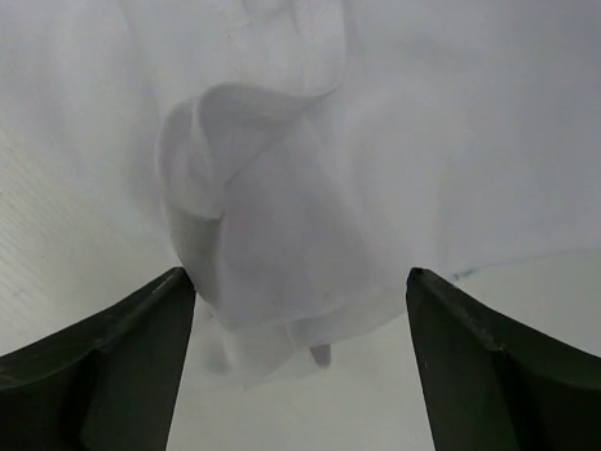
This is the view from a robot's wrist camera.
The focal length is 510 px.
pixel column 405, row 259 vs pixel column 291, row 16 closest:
pixel column 291, row 16
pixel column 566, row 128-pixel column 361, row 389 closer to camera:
pixel column 566, row 128
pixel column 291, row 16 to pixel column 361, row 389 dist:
189 millimeters
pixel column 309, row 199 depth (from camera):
195 millimeters
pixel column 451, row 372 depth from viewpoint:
106 millimeters
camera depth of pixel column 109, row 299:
212 millimeters
